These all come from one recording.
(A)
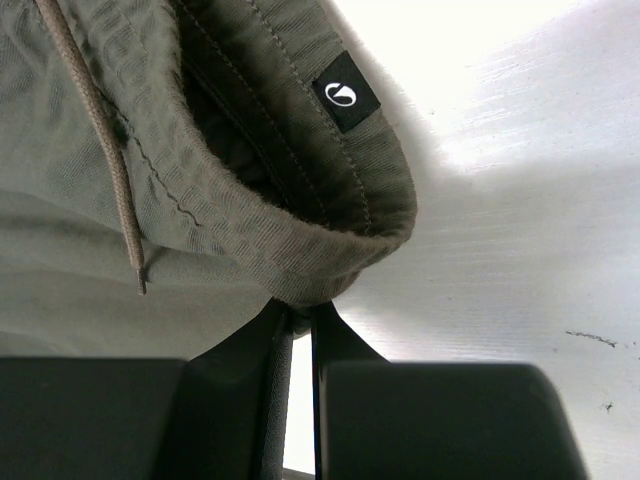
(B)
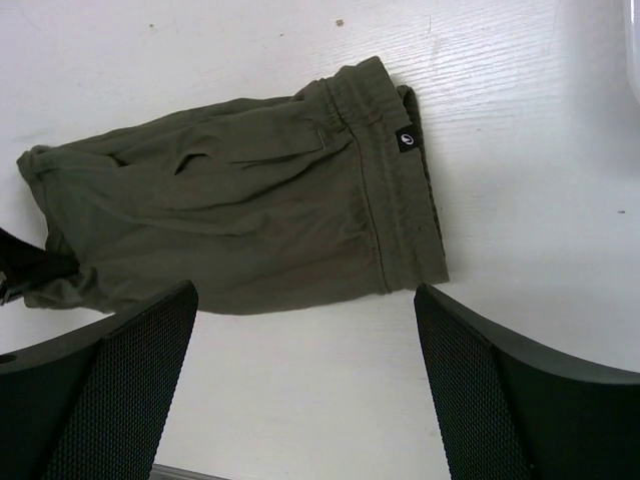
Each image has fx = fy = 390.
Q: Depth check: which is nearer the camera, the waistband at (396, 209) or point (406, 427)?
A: The waistband at (396, 209).
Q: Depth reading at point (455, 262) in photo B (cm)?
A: ~33.4 cm.
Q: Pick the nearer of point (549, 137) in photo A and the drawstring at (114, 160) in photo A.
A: Point (549, 137) in photo A.
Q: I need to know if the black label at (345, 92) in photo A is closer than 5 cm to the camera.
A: No.
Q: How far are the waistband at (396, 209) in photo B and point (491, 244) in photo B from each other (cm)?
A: ~8.3 cm.
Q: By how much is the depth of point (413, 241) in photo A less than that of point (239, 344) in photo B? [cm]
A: 29.8 cm.
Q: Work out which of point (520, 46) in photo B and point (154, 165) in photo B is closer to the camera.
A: Point (520, 46) in photo B.
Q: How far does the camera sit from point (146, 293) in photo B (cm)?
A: ~43.7 cm.
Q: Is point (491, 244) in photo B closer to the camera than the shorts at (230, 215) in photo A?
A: No.
